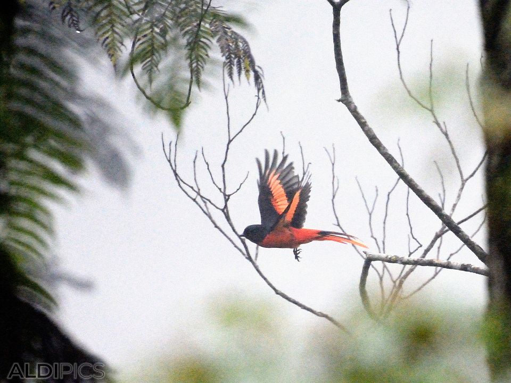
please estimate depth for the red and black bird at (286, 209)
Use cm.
Roughly 105.8 cm.
